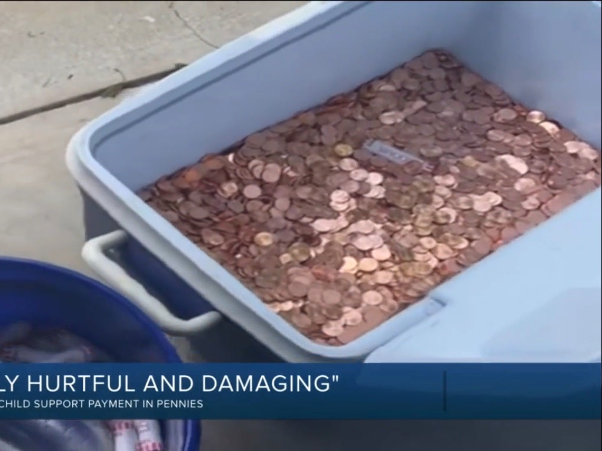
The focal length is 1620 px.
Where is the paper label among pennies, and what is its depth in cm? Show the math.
Location: (393, 154)
Endpoints: (364, 144), (431, 167)
Size in the image = √((431 - 364)² + (167 - 144)²) = 71 px
Actual size ≈ 7.8 cm
Distance from the camera = focal length × actual size / size in the image = 1620 × 7.8 / 71 = 178.0 cm
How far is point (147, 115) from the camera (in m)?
1.58
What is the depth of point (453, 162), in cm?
178.3
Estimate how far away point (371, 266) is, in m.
1.65
